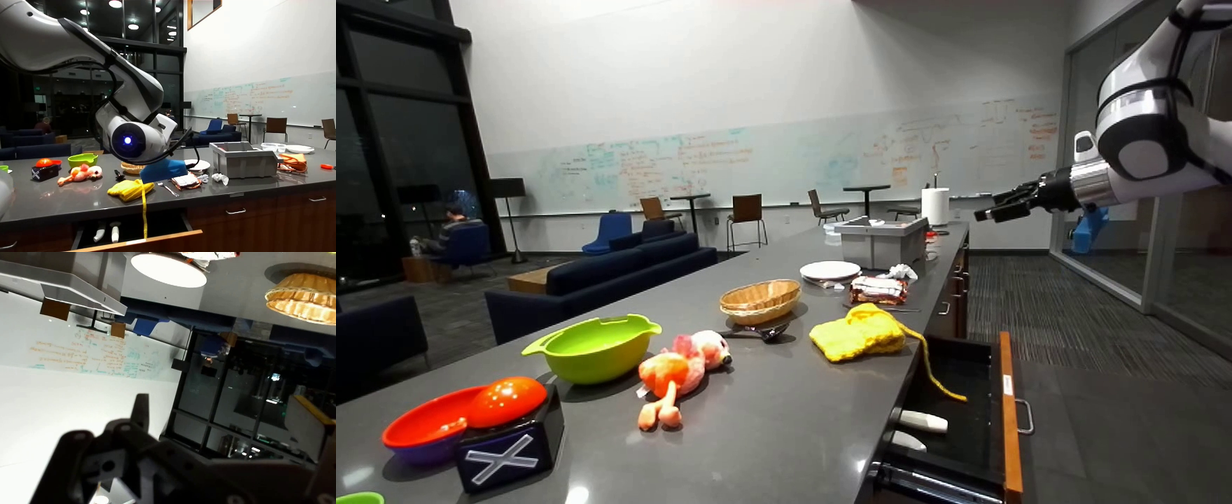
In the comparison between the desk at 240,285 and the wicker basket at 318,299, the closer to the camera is the wicker basket.
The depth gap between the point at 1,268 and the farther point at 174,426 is 5790 mm.
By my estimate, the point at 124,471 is 116 mm from the camera.
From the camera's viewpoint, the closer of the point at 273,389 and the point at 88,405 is the point at 88,405.
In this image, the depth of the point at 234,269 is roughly 644 mm.
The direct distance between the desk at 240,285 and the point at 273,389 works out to 5023 mm.
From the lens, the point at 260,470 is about 92 mm away.
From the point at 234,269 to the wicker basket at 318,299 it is 216 mm.
